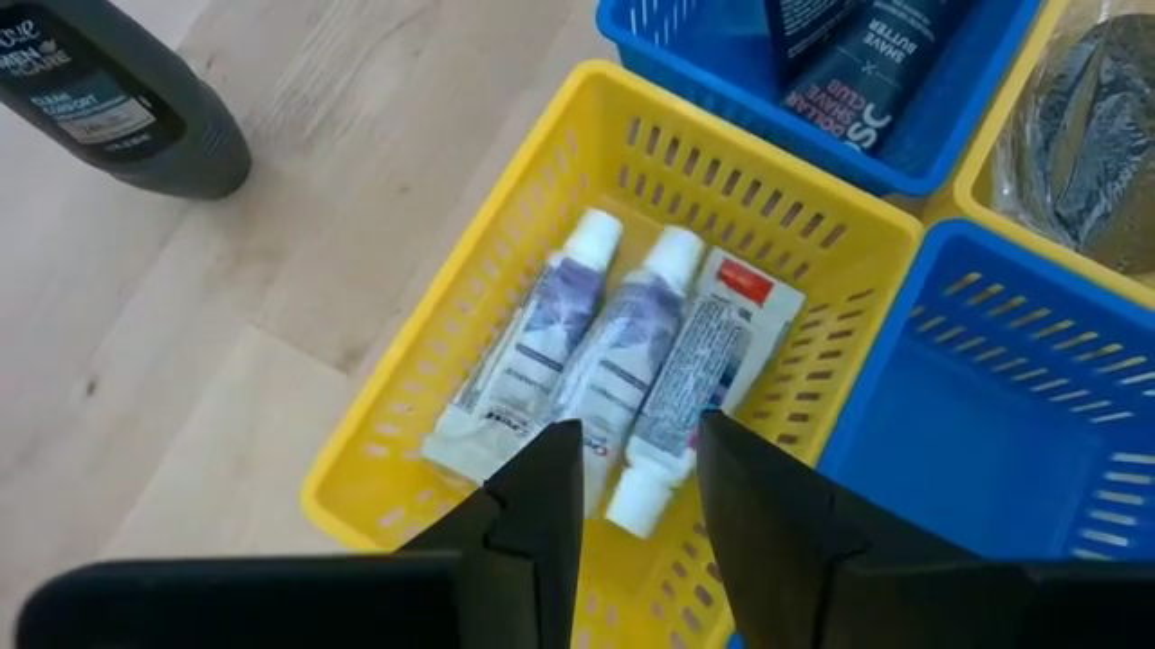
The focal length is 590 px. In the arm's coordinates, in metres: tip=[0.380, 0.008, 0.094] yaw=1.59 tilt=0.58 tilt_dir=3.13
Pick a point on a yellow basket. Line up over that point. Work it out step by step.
Yellow basket: pixel (425, 458)
Going straight down, the gripper lands at: (609, 448)
Error right in the image ≈ -0.062 m
Error up in the image ≈ -0.003 m
Image right, in the arm's axes = (cos(yaw), sin(yaw)) = (cos(1.59), sin(1.59)) = (-0.019, 1.000)
Image up, in the arm's axes = (-sin(yaw), cos(yaw)) = (-1.000, -0.019)
Move = error right × image right + error up × image up = -0.062 × (-0.019, 1.000) + (-0.003) × (-1.000, -0.019) = (0.004, -0.062) m
Goal = tip + move = (0.380, 0.008) + (0.004, -0.062) = (0.384, -0.054) m
Distance to move = √(0.004² + (-0.062)²) = 0.062 m
Lined up before the move (within 0.02 m)? 0.062 ≥ 0.02, so no
